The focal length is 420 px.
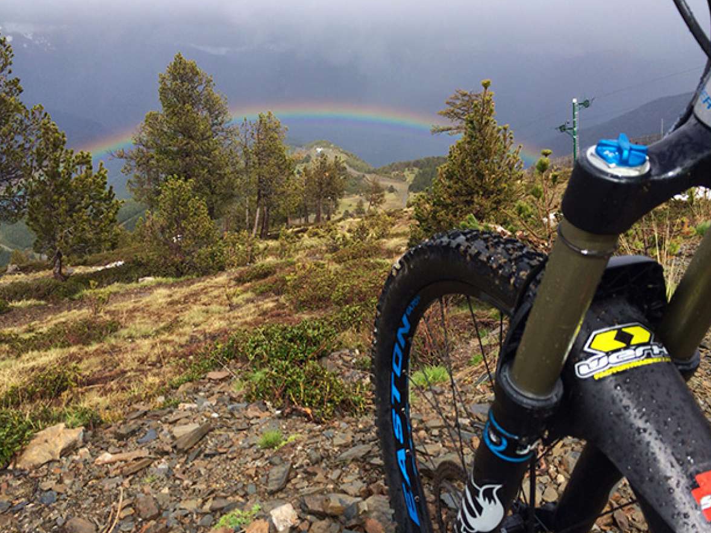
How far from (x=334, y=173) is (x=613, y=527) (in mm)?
56954

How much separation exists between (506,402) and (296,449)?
2.86 m

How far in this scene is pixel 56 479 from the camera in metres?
3.51

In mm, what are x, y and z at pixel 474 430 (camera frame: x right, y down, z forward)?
(880, 1212, 3130)

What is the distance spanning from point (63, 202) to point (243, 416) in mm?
21549

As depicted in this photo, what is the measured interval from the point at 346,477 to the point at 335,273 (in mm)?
10152

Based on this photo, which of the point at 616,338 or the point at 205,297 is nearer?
the point at 616,338

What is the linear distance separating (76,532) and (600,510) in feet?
10.5

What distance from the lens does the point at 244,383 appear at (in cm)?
519

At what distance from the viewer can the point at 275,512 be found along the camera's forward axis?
8.85 feet

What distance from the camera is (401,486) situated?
2.20m

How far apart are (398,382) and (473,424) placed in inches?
52.5

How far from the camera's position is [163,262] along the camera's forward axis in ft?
69.3

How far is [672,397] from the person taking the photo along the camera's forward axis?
1.00 meters

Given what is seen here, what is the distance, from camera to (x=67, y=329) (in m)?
10.5

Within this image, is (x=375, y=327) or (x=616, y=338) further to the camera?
(x=375, y=327)

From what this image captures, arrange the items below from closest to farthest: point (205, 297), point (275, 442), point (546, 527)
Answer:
point (546, 527) → point (275, 442) → point (205, 297)

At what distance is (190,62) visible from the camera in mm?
29542

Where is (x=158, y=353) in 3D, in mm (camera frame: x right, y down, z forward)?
(-3724, 1648, 8011)

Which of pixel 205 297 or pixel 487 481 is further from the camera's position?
pixel 205 297

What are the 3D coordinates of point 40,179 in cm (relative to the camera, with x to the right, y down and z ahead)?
(-1536, -423, 2071)

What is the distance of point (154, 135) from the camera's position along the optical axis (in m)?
29.3

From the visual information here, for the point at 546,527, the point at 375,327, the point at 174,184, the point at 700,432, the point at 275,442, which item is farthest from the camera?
the point at 174,184
